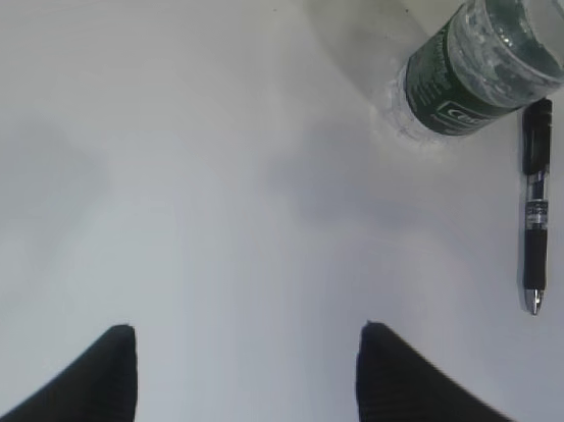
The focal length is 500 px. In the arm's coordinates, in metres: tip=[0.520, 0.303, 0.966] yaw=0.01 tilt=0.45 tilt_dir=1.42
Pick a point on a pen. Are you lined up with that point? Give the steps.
Pen: at (537, 116)
Where the gripper would land: (219, 304)
Offset right in the picture: about 0.204 m
Offset up in the picture: about 0.121 m
Picture right, in the arm's axes = (cos(yaw), sin(yaw)) = (cos(0.01), sin(0.01)) = (1.000, 0.010)
Picture up, in the arm's axes = (-sin(yaw), cos(yaw)) = (-0.010, 1.000)
Move = offset right * picture right + offset up * picture up = 0.204 * (1.000, 0.010) + 0.121 * (-0.010, 1.000) = (0.203, 0.123) m
New position = tip + move = (0.520, 0.303) + (0.203, 0.123) = (0.723, 0.426) m
Distance to move = sqrt(0.203^2 + 0.123^2) = 0.237 m
Lined up (within 0.02 m)? 0.237 >= 0.02, so no
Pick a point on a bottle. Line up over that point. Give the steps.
Bottle: at (493, 61)
Where the gripper would land: (219, 304)
Offset right in the picture: about 0.118 m
Offset up in the picture: about 0.116 m
Picture right, in the arm's axes = (cos(yaw), sin(yaw)) = (cos(0.01), sin(0.01)) = (1.000, 0.010)
Picture up, in the arm's axes = (-sin(yaw), cos(yaw)) = (-0.010, 1.000)
Move = offset right * picture right + offset up * picture up = 0.118 * (1.000, 0.010) + 0.116 * (-0.010, 1.000) = (0.117, 0.117) m
New position = tip + move = (0.520, 0.303) + (0.117, 0.117) = (0.637, 0.420) m
Distance to move = sqrt(0.117^2 + 0.117^2) = 0.165 m
Lined up to begin with (within 0.02 m)? 0.165 >= 0.02, so no
